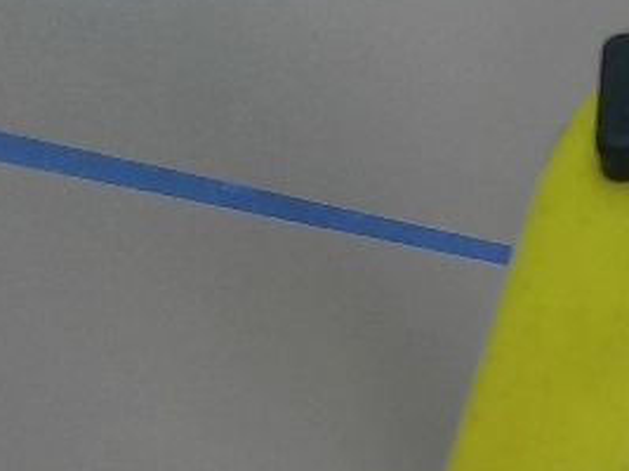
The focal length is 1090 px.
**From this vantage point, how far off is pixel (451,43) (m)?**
0.514

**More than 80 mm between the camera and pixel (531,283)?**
Yes.

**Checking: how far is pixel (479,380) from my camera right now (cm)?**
14.4

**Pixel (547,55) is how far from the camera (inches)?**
21.9

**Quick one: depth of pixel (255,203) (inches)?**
17.4

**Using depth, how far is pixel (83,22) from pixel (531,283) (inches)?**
11.4

